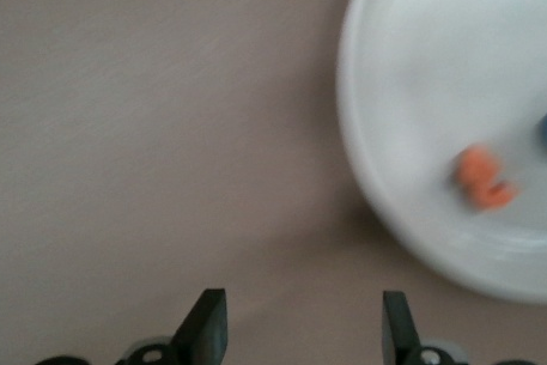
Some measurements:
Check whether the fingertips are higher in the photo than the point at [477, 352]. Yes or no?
Yes.
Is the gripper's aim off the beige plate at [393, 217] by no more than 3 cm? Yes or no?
no
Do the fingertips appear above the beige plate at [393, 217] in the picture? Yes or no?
No.
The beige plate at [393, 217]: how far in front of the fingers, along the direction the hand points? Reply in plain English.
Only counting the approach direction, the beige plate at [393, 217] is forward of the fingertip plane by 1.4 in.
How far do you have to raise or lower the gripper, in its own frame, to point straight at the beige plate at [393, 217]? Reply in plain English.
For the arm to point straight at the beige plate at [393, 217], its up/down shift in the end effector's frame is 1.0 in up.
